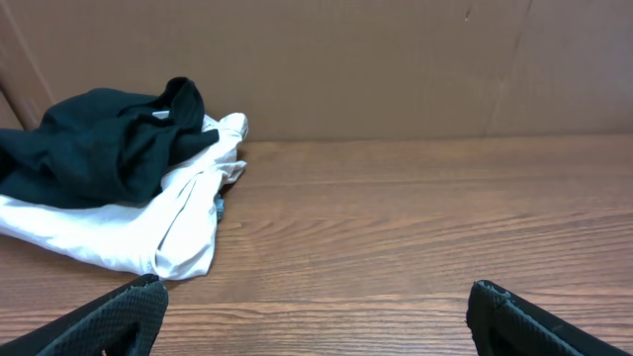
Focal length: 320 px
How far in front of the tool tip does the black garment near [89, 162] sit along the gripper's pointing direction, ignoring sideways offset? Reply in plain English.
About 209 mm along the axis.
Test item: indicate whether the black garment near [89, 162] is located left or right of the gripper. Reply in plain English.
My answer: left.
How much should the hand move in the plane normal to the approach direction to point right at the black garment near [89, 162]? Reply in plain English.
Move the gripper 218 mm left and 48 mm down.
